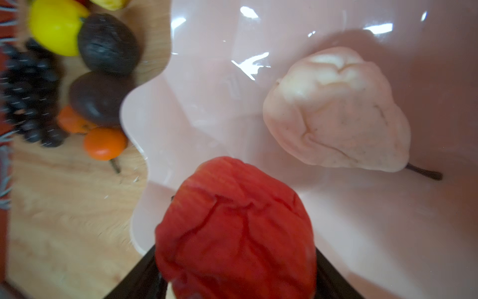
**To place the wrinkled red apple at the pale pear, which direction across the image would it travel, left or right?**
right

**From the pale pear, which vertical direction in the image leads to the wrinkled red apple? Say up or down.**
down

**Does a forward move of 1cm take the gripper's fingertips past the pale pear?**
no

